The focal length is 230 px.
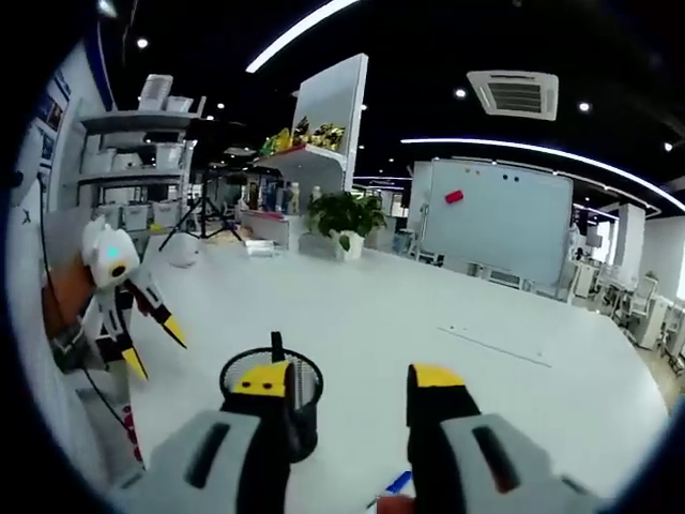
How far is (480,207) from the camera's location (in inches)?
43.52

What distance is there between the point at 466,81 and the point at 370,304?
302.8cm

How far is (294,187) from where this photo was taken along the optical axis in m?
1.137

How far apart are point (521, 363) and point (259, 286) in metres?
0.661

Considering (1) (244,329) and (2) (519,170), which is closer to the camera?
(1) (244,329)

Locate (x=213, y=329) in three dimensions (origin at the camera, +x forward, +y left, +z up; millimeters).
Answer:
(347, 263, -135)

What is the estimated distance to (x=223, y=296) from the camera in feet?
1.598

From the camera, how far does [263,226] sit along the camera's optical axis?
48.46 inches

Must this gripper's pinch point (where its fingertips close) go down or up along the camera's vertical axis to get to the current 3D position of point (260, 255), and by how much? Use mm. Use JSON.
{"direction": "up", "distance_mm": 64}

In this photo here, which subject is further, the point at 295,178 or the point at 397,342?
the point at 295,178

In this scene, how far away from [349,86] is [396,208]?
4.551 m

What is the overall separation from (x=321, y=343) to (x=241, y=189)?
6.712 m

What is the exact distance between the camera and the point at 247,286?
0.569 m

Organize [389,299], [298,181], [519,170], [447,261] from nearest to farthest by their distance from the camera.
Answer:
[389,299] < [519,170] < [298,181] < [447,261]

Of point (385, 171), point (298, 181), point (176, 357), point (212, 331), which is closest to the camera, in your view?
point (176, 357)

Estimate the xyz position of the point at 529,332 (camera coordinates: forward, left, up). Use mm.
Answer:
(429, -453, -194)

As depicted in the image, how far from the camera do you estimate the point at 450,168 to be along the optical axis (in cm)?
119.3

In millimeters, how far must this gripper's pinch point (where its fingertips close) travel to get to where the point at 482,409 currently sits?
248

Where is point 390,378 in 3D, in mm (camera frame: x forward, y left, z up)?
(299, -54, -181)

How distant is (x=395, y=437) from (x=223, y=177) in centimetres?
684.2

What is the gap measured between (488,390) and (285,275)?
634 millimetres

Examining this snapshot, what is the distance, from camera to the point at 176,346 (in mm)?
268

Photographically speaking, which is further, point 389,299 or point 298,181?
point 298,181

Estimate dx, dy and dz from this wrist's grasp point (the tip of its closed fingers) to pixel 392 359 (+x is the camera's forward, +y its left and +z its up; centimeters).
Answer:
(21.9, -5.3, -11.5)

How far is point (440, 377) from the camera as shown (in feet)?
0.262

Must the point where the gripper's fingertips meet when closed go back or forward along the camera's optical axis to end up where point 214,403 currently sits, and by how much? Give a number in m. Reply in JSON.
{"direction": "forward", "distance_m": 0.067}

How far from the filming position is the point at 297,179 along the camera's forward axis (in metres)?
1.479
